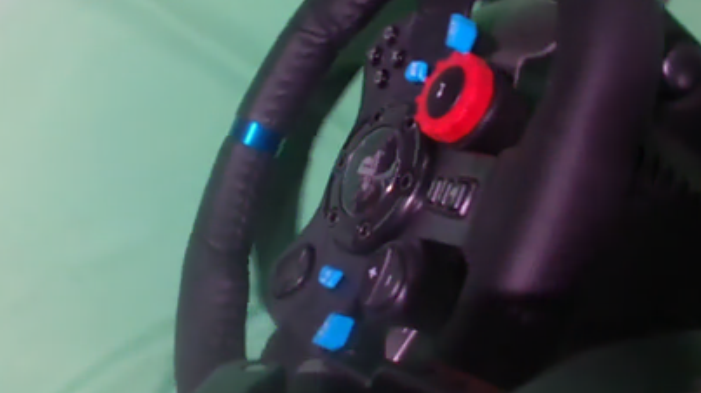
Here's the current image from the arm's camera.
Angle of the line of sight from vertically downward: 8°
